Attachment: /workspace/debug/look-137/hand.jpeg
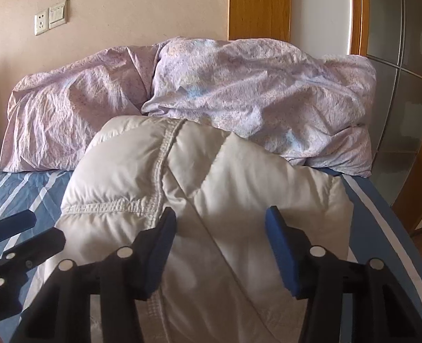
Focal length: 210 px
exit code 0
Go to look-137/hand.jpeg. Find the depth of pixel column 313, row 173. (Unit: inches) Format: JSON {"value_in": 5.4}
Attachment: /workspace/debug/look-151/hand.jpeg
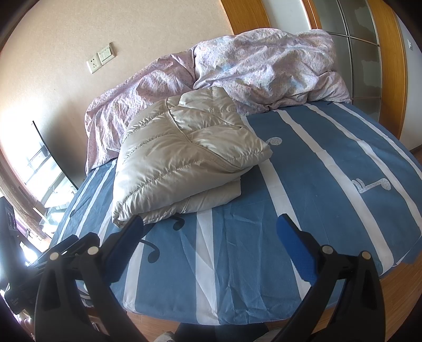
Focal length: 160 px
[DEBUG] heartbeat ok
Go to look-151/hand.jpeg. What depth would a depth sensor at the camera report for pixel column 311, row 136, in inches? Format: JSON {"value_in": 13.2}
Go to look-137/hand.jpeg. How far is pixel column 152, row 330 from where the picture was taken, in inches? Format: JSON {"value_in": 3.9}
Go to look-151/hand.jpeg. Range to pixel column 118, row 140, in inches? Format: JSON {"value_in": 21.5}
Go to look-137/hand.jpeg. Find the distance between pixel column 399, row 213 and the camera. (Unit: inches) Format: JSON {"value_in": 40.7}
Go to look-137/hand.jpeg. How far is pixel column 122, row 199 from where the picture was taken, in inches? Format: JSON {"value_in": 5.6}
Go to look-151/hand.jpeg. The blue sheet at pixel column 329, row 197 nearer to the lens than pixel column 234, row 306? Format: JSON {"value": false}
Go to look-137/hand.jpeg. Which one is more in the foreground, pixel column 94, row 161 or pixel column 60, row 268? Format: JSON {"value": "pixel column 60, row 268"}
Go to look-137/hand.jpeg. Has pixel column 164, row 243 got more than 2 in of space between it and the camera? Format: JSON {"value": true}
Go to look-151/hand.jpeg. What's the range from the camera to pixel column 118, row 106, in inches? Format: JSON {"value_in": 21.0}
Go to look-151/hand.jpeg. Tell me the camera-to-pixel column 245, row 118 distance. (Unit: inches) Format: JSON {"value_in": 19.3}
